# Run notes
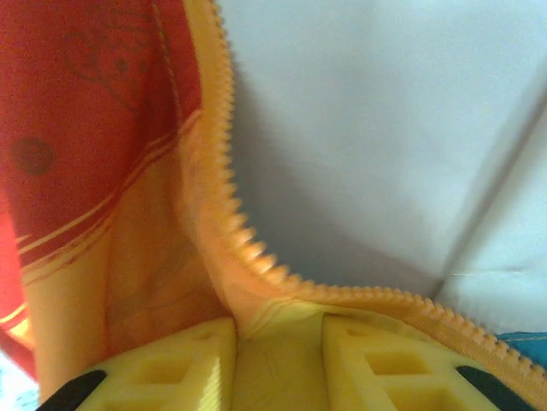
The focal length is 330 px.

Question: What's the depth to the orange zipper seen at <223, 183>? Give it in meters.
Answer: 0.083 m

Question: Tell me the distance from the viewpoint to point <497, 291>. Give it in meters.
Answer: 0.091 m

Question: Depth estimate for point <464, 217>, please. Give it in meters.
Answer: 0.089 m

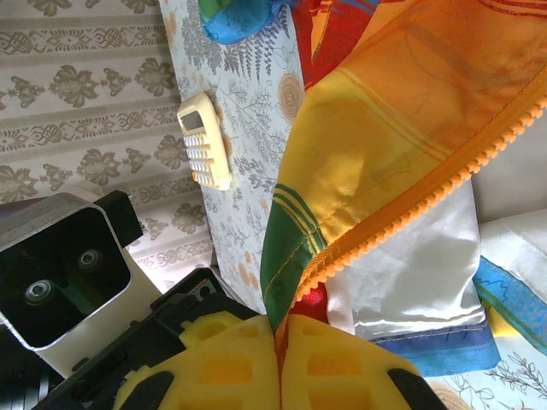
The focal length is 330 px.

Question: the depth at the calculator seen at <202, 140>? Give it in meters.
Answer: 0.431 m

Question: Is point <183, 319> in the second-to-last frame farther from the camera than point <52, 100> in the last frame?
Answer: no

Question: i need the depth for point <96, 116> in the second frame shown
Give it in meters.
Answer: 0.584 m

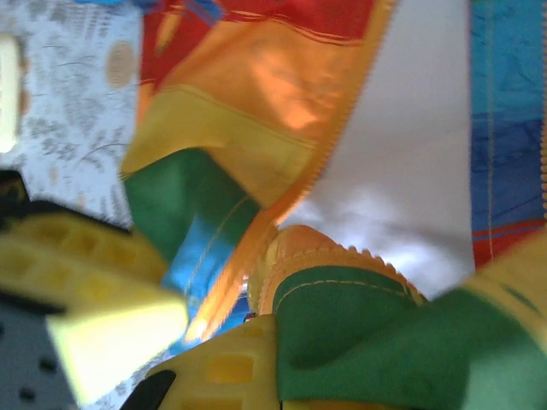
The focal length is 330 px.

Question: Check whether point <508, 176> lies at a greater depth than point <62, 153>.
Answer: no

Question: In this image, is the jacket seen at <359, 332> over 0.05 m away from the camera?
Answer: yes

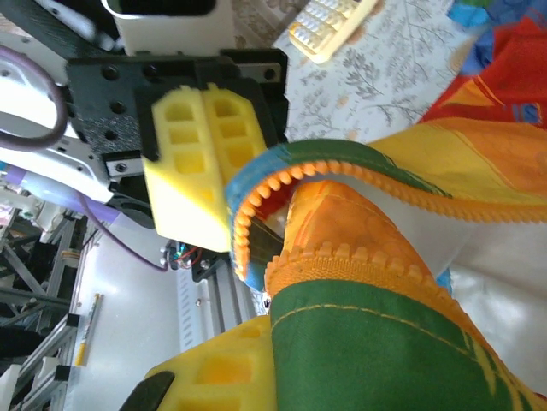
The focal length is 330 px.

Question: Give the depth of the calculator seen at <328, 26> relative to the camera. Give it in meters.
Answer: 0.441 m

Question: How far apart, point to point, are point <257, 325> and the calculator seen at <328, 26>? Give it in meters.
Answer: 0.454 m

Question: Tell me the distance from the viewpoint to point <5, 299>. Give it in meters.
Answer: 3.136 m

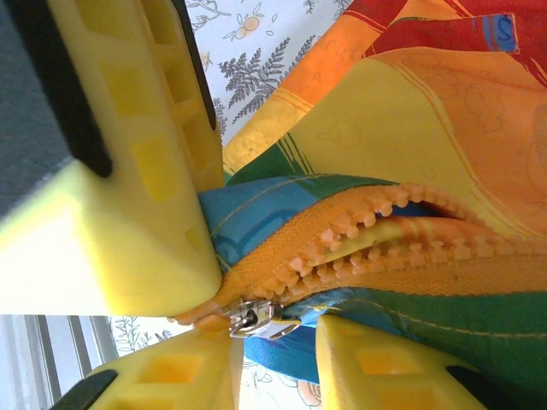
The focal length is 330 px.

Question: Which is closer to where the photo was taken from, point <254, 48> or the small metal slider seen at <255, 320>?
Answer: the small metal slider seen at <255, 320>

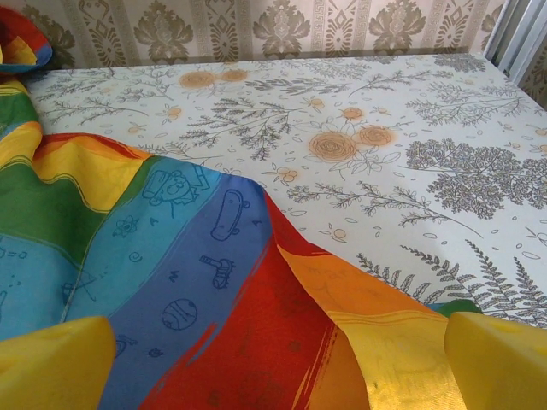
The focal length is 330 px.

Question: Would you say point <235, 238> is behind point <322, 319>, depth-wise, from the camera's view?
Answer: yes

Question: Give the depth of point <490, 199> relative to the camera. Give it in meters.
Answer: 0.239 m

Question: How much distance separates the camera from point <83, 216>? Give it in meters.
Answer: 0.213 m

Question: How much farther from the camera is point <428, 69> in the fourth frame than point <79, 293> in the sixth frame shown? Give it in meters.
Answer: 0.146 m

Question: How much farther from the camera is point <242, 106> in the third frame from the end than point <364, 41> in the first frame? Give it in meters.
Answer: 0.048 m

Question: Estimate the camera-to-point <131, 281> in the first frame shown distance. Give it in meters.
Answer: 0.091 m

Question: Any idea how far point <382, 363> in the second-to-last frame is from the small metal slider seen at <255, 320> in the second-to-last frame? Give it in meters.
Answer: 0.029 m

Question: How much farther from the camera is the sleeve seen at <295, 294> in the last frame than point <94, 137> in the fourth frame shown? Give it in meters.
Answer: 0.032 m

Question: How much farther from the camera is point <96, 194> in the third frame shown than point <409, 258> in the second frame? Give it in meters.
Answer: 0.129 m

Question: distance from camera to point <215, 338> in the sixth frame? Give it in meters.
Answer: 0.167 m

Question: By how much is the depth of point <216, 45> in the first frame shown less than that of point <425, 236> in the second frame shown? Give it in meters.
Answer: 0.074 m

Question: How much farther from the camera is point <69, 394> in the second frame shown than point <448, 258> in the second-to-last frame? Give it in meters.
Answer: 0.057 m

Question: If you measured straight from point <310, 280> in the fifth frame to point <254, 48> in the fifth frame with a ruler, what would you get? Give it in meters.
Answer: 0.209 m

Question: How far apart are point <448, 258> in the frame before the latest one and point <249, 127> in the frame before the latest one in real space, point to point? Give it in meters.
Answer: 0.155 m

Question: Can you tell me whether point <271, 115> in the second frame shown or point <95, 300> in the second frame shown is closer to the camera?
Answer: point <95, 300> in the second frame shown

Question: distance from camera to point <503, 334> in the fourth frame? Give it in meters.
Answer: 0.203 m

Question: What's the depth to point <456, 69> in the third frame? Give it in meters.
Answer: 0.146 m

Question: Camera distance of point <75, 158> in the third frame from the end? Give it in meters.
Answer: 0.373 m

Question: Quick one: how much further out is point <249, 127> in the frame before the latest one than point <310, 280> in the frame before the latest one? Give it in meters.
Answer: 0.135 m

